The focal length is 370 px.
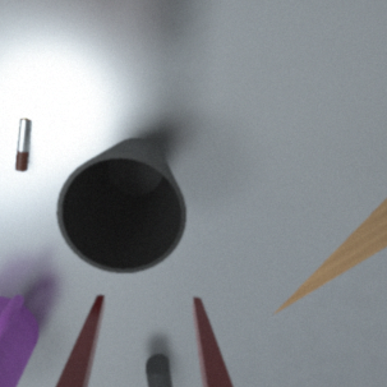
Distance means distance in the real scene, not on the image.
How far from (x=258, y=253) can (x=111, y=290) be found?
14.3cm

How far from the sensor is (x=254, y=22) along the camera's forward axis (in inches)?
11.07

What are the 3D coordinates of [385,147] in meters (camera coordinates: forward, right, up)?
(0.322, 0.161, 0.039)

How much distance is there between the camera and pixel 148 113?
297mm

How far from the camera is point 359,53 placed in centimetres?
29.5

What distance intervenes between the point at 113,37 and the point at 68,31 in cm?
3.4

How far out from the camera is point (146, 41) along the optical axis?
0.917 feet

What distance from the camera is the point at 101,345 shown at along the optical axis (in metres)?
0.368

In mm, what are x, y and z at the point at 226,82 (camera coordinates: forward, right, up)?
(294, 26, 89)

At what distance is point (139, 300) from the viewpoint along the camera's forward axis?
355 millimetres

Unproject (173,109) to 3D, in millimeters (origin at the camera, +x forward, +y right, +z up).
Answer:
(298, -17, 69)

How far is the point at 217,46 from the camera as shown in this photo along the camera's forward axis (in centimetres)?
28.5

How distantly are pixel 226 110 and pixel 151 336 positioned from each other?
232mm

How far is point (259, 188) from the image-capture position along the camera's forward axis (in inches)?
12.83

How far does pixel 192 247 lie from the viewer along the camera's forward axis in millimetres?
340
